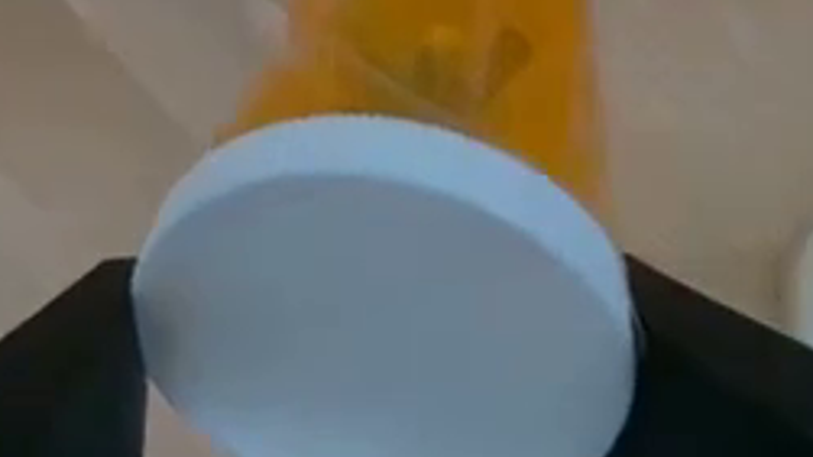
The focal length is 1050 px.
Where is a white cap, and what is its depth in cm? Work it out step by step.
Pixel: (380, 286)
Opposite edges: (150, 238), (629, 398)
Span in the image = √((629 - 150)² + (398 - 238)²) = 505 px
Actual span ≈ 4.3 cm
Depth = focal length · actual span / span in the image = 1050 · 4.3 / 505 = 8.9 cm
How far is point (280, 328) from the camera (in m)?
0.089
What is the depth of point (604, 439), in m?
0.090
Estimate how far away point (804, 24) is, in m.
0.173
